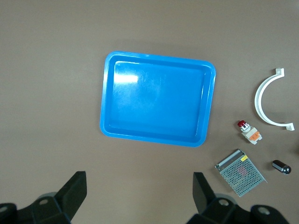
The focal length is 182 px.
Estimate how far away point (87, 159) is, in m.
0.613
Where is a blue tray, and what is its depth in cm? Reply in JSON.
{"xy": [156, 102], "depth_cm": 58.3}
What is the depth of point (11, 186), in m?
0.633
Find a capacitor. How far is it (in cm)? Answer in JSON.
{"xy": [281, 166], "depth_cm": 55.6}
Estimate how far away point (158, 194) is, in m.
0.622
